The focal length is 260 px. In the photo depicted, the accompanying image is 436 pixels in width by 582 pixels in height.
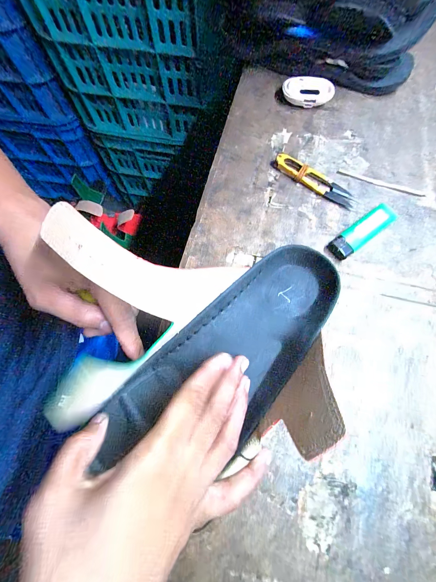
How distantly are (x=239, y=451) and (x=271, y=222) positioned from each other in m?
0.217

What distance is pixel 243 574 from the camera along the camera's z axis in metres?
0.185

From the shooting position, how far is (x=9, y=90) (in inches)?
21.03

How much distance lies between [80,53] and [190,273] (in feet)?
1.770

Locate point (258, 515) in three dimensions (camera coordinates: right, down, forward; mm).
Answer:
(31, 171, 197)

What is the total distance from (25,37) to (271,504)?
2.462 feet

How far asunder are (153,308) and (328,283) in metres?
0.151

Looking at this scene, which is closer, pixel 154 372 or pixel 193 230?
pixel 154 372

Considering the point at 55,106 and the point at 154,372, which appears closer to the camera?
the point at 154,372

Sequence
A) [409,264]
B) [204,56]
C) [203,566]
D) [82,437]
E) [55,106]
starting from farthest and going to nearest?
[55,106], [204,56], [409,264], [203,566], [82,437]

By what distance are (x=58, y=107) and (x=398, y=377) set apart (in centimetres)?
76.4

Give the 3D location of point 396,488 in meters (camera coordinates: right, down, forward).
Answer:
(0.138, 0.153, 0.201)

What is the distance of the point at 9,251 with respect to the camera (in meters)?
0.210

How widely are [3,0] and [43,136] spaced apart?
0.259 meters

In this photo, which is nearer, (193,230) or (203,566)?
(203,566)

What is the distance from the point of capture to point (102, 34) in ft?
1.403

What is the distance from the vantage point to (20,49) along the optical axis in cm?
46.4

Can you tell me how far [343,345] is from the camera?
9.37 inches

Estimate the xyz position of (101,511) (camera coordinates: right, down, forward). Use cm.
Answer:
(-5.9, 11.1, 13.0)

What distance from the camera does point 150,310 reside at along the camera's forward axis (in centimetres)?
18.5

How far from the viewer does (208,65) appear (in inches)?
16.88

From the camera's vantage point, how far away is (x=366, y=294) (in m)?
0.255

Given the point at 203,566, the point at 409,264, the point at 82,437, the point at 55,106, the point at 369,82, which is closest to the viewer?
the point at 82,437
